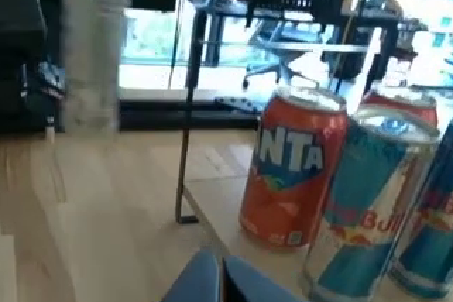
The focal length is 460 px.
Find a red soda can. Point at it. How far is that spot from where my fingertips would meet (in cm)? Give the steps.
Where the fingertips would meet: pixel (232, 275), depth: about 10.9 cm
Red soda can: pixel (405, 99), depth: about 37.1 cm
Ahead = object depth - fingertip depth = 37.1 - 10.9 = 26.2 cm
Right of the fingertips: about 16.6 cm
Down from the fingertips: about -9.8 cm
Total distance = sqrt(ahead^2 + right^2 + down^2) = sqrt(26.2^2 + 16.6^2 + (-9.8)^2) = 32.5 cm
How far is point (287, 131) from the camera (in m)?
0.322
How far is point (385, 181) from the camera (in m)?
0.262
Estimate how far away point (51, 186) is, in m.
0.498
